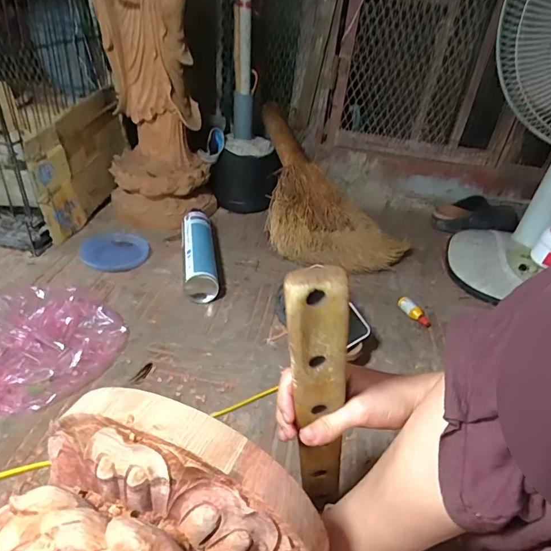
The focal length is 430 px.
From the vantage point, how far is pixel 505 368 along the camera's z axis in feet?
0.874

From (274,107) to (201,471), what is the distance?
3.302 ft

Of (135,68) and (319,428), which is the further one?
(135,68)

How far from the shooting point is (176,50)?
35.43 inches

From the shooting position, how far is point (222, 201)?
1.132m

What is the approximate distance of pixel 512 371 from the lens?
0.265 meters

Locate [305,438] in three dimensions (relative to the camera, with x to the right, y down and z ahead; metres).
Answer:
(0.024, 0.131, 0.336)

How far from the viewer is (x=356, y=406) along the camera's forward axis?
34.2 centimetres

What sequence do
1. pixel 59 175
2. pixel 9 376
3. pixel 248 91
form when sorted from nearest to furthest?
pixel 9 376, pixel 59 175, pixel 248 91

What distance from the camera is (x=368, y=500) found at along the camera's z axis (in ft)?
1.178

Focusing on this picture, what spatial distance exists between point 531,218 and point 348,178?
1.515 ft

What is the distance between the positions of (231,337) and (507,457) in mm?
532

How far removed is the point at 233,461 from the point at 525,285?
221 mm

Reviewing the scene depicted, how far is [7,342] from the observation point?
25.56 inches

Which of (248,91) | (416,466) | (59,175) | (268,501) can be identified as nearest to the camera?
(268,501)

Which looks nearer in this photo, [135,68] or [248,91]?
[135,68]

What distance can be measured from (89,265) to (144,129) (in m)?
0.360

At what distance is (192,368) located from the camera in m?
0.676

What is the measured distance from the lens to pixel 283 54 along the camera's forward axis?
1096 millimetres

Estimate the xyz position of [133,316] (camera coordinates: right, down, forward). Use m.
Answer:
(-0.256, 0.075, 0.767)

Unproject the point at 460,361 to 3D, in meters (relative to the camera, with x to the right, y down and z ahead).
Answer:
(0.124, 0.058, 0.286)

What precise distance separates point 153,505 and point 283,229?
70.2cm
